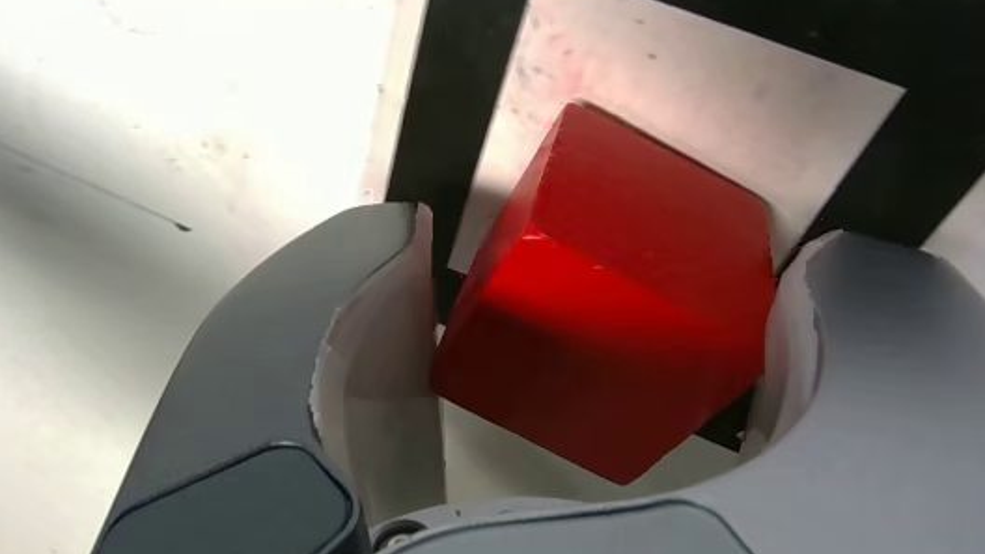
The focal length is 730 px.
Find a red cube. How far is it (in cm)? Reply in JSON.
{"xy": [605, 329], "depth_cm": 10.4}
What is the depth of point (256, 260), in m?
0.190
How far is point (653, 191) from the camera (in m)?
0.117
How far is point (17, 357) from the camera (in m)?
0.266
